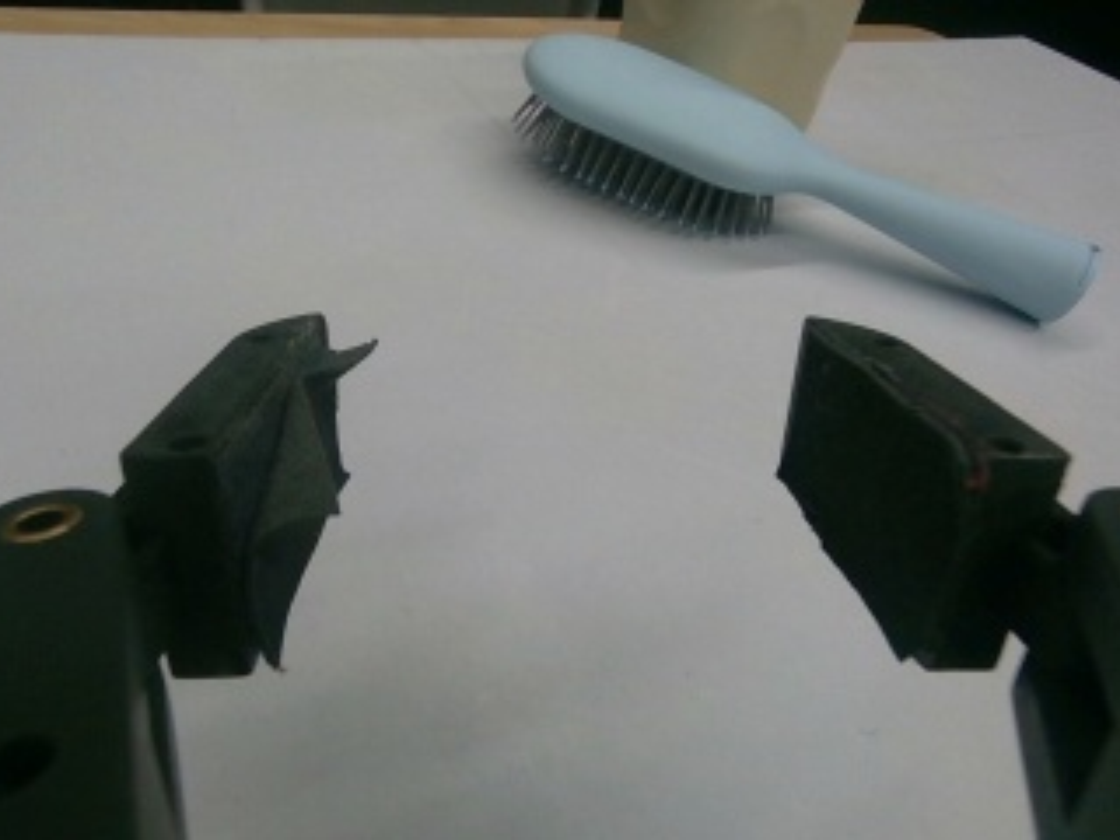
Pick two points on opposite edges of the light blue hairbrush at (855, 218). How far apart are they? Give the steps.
Actual size: about 21.0 cm
Endpoints: (529, 83), (1069, 308)
Size in the image = sqrt((1069 - 529)^2 + (308 - 83)^2) = 585 px
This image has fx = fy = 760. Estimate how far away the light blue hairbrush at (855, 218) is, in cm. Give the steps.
Distance = focal length * actual size / size in the image = 760 * 21.0 / 585 = 27.3 cm
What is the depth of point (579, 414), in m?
0.207
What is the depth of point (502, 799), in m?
0.132
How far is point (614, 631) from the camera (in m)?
0.159
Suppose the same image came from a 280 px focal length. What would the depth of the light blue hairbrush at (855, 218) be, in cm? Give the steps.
Distance = focal length * actual size / size in the image = 280 * 21.0 / 585 = 10.1 cm
